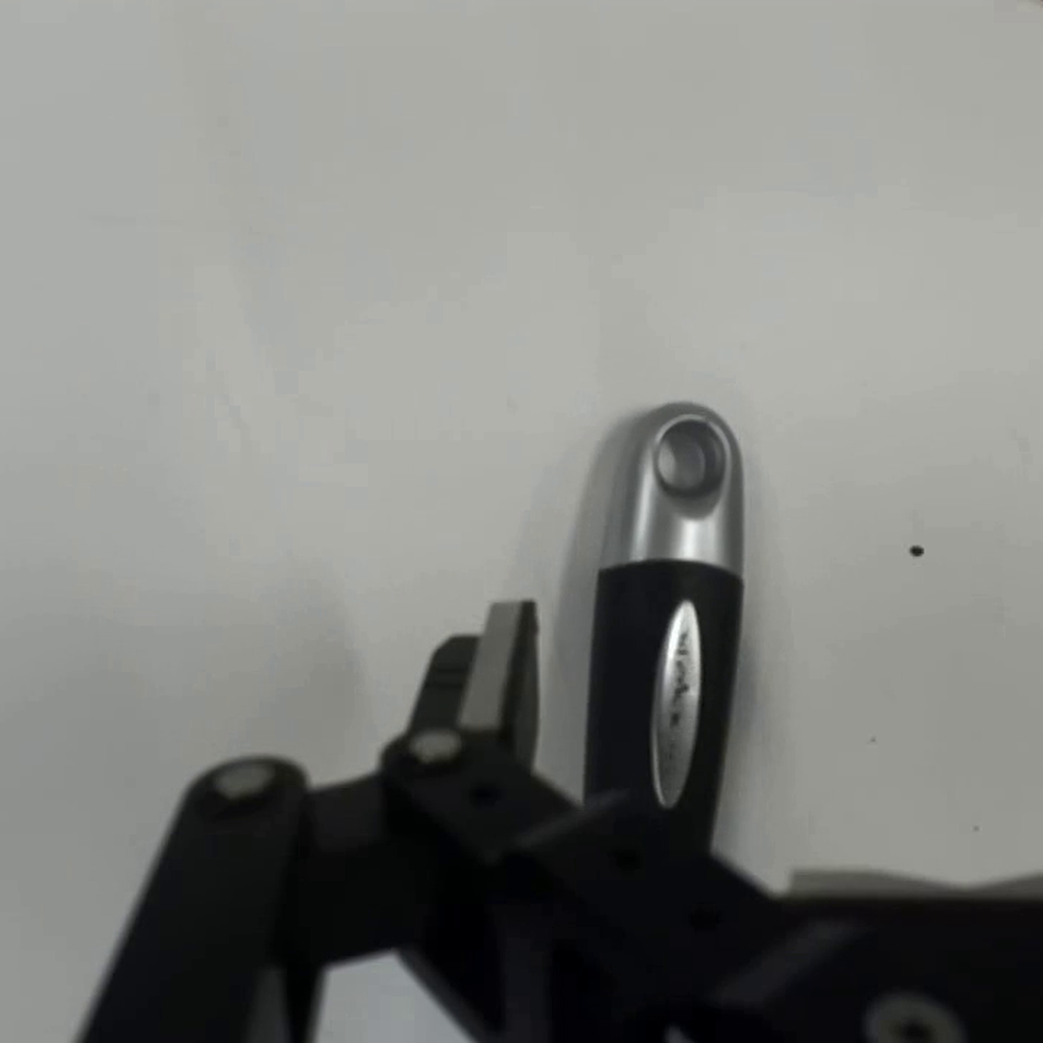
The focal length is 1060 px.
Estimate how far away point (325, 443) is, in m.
0.214
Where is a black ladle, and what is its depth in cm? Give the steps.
Position in the image: (635, 622)
Edge pixels: (593, 616), (740, 630)
Size in pixels = √((740 − 593)² + (630 − 616)²) = 148 px
Real size ≈ 2.9 cm
Distance from the camera = focal length × real size / size in pixels = 1060 × 2.9 / 148 = 20.8 cm
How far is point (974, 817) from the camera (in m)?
0.243
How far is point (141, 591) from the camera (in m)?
0.207
